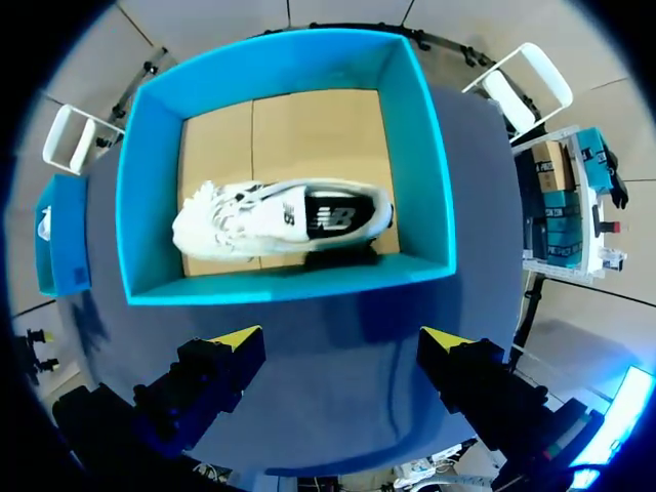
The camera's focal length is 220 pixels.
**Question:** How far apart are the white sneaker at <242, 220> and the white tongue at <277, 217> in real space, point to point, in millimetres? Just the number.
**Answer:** 43

